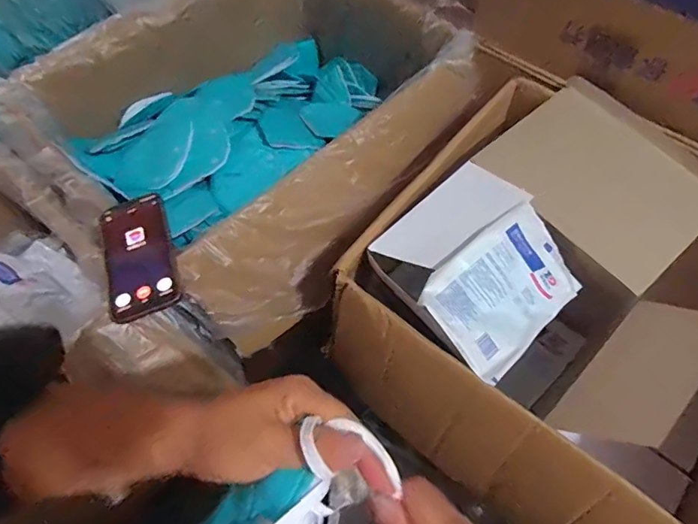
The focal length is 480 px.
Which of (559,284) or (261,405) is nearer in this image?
(261,405)

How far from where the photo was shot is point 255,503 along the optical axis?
25.9 cm

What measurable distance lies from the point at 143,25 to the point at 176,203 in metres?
0.336

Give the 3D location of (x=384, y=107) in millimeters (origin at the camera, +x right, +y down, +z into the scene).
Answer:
(53, -220, 678)

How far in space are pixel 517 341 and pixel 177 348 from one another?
1.258ft

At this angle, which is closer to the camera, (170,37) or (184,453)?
(184,453)

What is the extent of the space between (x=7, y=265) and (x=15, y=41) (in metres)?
0.812

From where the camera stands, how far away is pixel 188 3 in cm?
84.0

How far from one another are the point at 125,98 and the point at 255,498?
2.717 ft

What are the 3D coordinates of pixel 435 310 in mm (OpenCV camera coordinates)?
(91, 50, 485)

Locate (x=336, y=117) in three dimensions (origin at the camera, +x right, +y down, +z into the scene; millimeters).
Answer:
(-20, -266, 883)

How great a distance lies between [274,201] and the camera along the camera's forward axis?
0.610m

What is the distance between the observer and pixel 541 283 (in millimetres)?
539

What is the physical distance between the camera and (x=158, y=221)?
57.1 cm

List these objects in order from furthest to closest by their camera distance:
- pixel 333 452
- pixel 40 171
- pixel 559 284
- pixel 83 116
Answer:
pixel 83 116, pixel 40 171, pixel 559 284, pixel 333 452

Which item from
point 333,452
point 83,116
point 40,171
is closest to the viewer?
point 333,452

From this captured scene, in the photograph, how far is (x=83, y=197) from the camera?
2.008 feet

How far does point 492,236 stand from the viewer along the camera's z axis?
0.533m

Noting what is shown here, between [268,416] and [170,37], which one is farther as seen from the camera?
[170,37]

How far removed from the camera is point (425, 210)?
0.580 metres

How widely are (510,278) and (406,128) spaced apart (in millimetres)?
295

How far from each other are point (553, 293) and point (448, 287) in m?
0.138

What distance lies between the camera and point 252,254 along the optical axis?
0.607m
